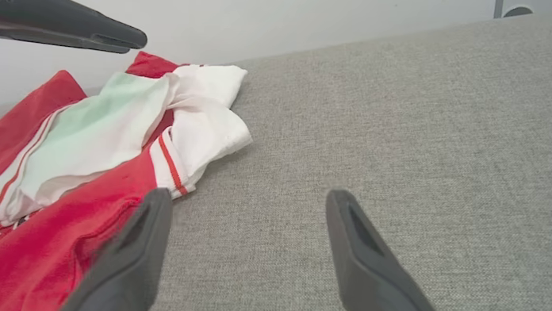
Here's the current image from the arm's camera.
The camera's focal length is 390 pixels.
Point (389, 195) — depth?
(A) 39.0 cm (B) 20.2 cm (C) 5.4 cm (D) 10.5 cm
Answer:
(B) 20.2 cm
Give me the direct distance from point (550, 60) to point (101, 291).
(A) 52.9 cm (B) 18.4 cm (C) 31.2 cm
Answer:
(C) 31.2 cm
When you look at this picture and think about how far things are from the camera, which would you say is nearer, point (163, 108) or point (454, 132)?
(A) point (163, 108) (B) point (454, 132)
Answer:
(B) point (454, 132)
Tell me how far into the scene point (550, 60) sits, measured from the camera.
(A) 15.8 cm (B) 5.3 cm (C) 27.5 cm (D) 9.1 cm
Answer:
(C) 27.5 cm
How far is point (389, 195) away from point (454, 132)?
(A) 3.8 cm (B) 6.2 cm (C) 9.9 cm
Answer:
(B) 6.2 cm
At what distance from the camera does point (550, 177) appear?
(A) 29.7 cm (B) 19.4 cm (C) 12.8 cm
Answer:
(B) 19.4 cm
